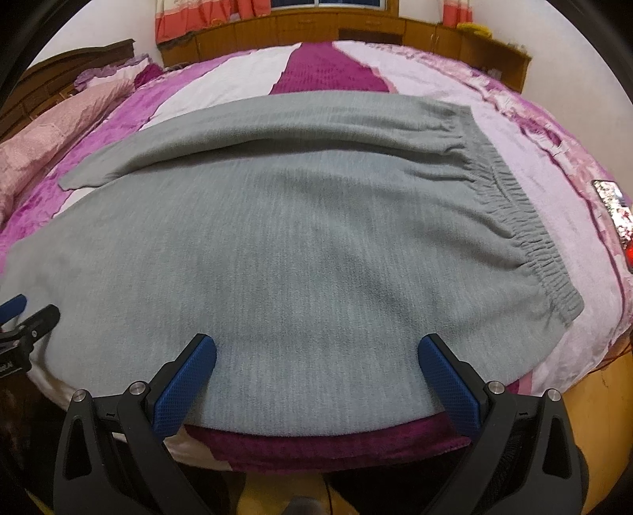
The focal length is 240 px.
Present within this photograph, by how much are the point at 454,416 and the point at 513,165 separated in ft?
0.761

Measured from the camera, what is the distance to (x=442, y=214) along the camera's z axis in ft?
0.392

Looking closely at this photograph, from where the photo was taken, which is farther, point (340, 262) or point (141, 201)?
point (141, 201)

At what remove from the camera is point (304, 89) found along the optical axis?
28.4 cm

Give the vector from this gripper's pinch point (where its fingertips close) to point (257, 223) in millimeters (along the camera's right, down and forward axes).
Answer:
(-33, -59, 0)

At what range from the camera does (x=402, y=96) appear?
0.238m

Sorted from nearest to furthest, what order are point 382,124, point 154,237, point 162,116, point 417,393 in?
point 417,393 < point 154,237 < point 382,124 < point 162,116

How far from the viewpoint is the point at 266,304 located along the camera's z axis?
107mm

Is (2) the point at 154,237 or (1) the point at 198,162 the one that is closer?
(2) the point at 154,237

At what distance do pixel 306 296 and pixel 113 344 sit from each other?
0.117m

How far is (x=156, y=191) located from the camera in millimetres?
159

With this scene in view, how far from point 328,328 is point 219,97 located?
1.393 feet

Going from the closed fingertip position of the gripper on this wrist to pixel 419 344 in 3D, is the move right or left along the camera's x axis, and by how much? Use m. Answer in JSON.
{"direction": "right", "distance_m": 0.044}

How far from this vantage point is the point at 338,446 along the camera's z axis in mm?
78

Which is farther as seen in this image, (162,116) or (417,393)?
(162,116)

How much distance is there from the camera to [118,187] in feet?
0.549

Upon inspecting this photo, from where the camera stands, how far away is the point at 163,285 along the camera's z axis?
11.6cm

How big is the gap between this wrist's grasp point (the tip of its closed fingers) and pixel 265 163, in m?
0.118

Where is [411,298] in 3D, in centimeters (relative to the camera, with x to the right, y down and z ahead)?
(4.4, 1.5, 10.4)

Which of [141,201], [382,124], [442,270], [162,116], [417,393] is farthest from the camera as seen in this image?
[162,116]

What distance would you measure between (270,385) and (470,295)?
0.102 m

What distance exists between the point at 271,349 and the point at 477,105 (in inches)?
16.94

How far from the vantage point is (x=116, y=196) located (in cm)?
16.2

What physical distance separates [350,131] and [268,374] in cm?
16.5

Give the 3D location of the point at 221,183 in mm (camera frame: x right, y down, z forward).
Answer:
(-66, -57, 154)

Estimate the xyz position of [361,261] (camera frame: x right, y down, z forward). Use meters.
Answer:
(0.021, -0.002, 0.113)

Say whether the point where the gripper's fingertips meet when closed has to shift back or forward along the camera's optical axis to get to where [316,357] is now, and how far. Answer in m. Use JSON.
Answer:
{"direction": "back", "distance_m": 0.035}
